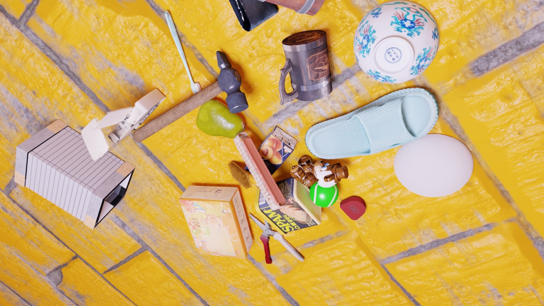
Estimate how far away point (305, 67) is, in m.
0.673
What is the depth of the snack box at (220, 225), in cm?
103.1
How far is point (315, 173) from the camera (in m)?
0.804
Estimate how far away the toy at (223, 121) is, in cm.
86.8
